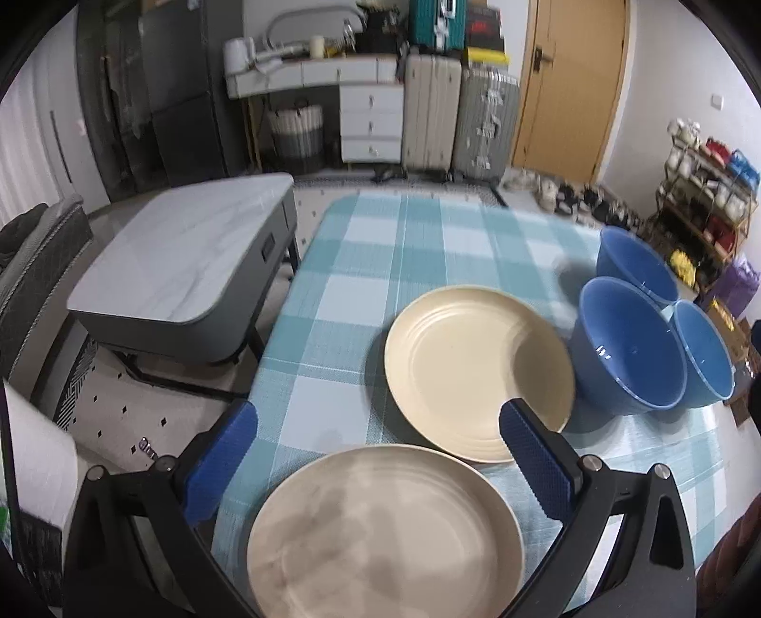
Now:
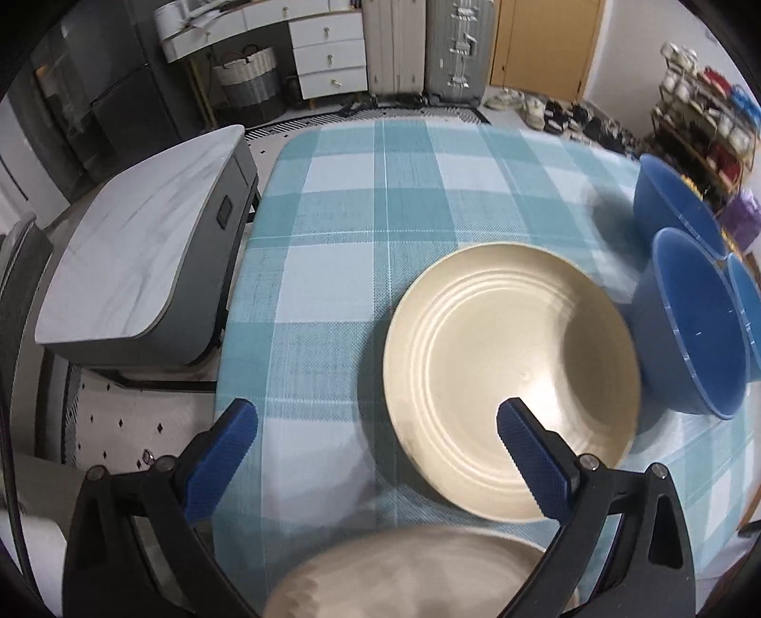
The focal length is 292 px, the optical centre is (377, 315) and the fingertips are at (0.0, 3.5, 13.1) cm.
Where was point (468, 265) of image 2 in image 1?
[450, 298]
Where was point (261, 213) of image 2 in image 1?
[311, 249]
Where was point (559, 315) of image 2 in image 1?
[513, 339]
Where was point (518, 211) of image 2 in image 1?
[495, 270]
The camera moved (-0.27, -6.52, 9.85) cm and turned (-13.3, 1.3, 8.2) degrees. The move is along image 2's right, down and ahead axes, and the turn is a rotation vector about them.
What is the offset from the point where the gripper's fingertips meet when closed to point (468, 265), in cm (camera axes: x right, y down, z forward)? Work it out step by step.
Same point in image 1: (450, 298)
Lens distortion: small
With the camera's turn undone = (450, 298) rotated by (13.3, -1.3, -8.2) degrees = (438, 218)
Parallax in y = 218 - 265 = -47 px
Pixels from centre = 218 - 315 = -97 px
Depth = (focal length × move down - pixels from centre × move ahead) / parallax = (292 × (-6.52) - (-97) × 9.85) / (-47) = (-1903.84 - (-955.45)) / (-47) = -948.39 / (-47) = 20.2 cm
Right of the camera ≈ 6.5 cm
Down from the camera ≈ -3.6 cm
From the fingertips = (right, down, depth) - fingertips = (6.5, -3.6, 20.2) - (0.0, 3.5, 13.1) = (6.5, -7.1, 7.1) cm
Is that point where the fingertips would close? no
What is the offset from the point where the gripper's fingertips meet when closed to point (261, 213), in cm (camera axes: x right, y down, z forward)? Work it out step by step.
Same point in image 1: (311, 249)
Lens distortion: too large to triangulate
Depth ≈ 27.3 cm
Right of the camera ≈ -12.0 cm
Down from the camera ≈ -10.6 cm
From the fingertips = (right, down, depth) - fingertips = (-12.0, -10.6, 27.3) - (0.0, 3.5, 13.1) = (-12.0, -14.1, 14.2) cm
Is that point where the fingertips would close? no
